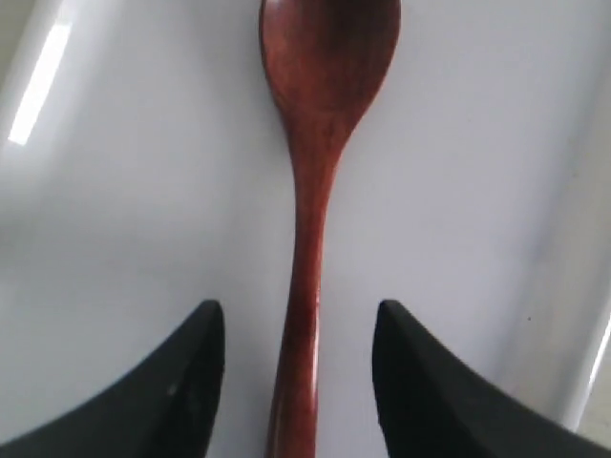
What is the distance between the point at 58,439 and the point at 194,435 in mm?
35

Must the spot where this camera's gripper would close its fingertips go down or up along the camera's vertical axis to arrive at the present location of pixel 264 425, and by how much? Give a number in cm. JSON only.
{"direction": "down", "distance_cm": 3.7}

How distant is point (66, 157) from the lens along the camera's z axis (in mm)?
150

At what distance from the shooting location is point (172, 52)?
5.98 inches

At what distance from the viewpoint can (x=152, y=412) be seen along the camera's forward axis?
0.227ft

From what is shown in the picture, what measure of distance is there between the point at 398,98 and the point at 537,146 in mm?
49

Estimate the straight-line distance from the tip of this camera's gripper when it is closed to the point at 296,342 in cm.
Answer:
1.2

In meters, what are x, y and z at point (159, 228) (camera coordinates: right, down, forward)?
(-0.046, 0.006, 0.151)

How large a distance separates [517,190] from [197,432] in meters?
0.122

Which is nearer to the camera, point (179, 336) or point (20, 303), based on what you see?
point (179, 336)

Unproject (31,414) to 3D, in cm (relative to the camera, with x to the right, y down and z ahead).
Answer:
(-8.5, 6.4, 14.8)

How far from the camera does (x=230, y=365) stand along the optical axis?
0.151 m

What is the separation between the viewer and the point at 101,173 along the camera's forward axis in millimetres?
150

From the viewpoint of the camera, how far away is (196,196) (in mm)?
152

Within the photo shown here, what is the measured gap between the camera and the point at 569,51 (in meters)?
0.157

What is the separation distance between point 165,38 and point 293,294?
9.1 cm

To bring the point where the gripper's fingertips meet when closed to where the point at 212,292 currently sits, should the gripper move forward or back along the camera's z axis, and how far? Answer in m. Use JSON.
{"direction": "forward", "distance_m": 0.031}

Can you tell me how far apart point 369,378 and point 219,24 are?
0.408 feet

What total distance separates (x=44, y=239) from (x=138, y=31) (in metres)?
0.072

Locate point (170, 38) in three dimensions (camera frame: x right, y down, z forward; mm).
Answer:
(-43, -55, 152)

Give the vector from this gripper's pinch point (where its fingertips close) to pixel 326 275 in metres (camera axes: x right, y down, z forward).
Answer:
(0.008, -0.010, 0.033)

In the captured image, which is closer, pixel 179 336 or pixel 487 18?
pixel 179 336

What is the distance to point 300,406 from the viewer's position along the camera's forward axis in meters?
0.128

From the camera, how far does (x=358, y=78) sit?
141mm
